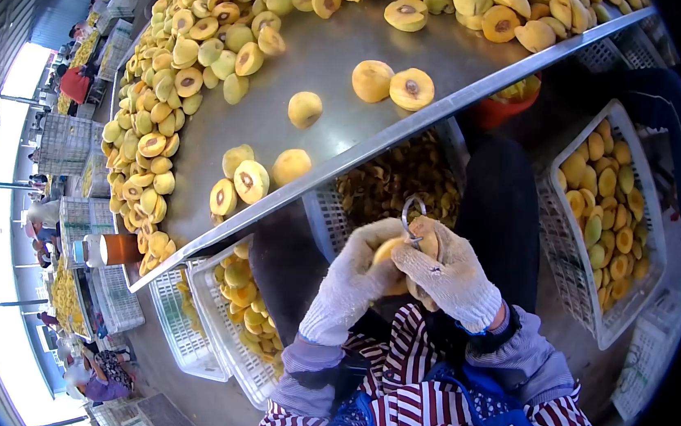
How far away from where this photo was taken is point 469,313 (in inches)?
7.99

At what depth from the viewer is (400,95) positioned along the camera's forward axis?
304mm

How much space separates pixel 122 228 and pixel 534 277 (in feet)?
3.48

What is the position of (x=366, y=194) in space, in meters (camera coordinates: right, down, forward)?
(0.070, -0.050, 0.683)

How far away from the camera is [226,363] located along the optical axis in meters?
0.67

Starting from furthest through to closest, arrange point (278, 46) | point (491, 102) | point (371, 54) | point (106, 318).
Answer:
point (106, 318), point (491, 102), point (278, 46), point (371, 54)

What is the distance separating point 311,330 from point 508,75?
15.92 inches

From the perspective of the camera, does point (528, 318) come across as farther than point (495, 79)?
No

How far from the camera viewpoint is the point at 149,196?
19.85 inches

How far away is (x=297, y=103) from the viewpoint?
0.37 meters

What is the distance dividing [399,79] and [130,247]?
87.9cm

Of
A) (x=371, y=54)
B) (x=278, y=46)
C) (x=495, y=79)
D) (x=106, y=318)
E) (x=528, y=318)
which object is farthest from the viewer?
(x=106, y=318)

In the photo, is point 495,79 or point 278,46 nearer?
point 495,79

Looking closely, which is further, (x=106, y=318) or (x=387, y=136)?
(x=106, y=318)

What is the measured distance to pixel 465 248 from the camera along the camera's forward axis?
8.28 inches

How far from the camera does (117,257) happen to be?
0.55 metres

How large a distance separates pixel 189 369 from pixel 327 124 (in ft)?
3.43

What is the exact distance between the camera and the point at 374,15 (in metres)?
0.35

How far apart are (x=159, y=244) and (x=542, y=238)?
105.3 centimetres

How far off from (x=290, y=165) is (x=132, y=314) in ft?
6.20

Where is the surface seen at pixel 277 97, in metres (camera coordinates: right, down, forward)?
(-0.114, -0.214, 0.423)

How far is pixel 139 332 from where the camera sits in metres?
1.44

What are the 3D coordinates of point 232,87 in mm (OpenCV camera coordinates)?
(-218, -254, 432)
